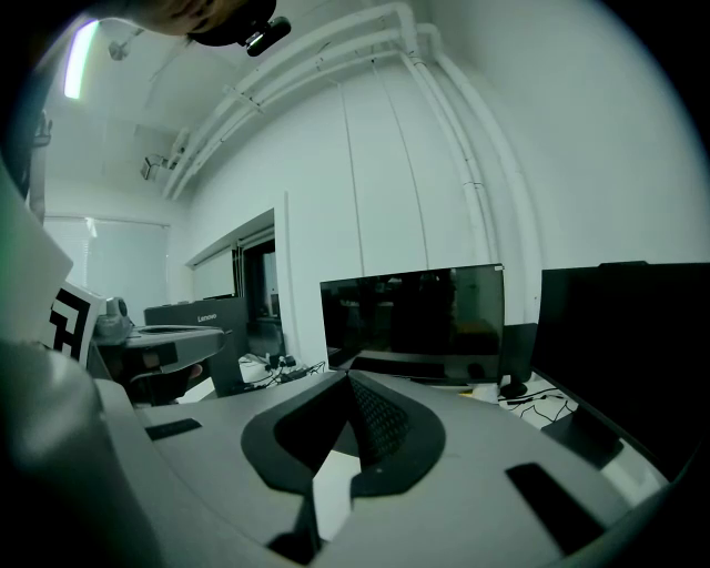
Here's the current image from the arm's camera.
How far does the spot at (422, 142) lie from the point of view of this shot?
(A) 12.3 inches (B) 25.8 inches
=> B
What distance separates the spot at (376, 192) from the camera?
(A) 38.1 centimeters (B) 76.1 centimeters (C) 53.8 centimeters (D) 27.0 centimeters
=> B
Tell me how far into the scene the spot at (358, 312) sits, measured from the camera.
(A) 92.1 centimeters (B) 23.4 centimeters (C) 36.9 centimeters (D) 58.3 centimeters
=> D
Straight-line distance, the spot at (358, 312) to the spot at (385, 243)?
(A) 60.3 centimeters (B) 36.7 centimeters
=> B
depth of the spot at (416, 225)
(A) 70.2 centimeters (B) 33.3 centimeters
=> A
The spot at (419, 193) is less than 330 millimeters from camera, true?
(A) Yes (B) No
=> B
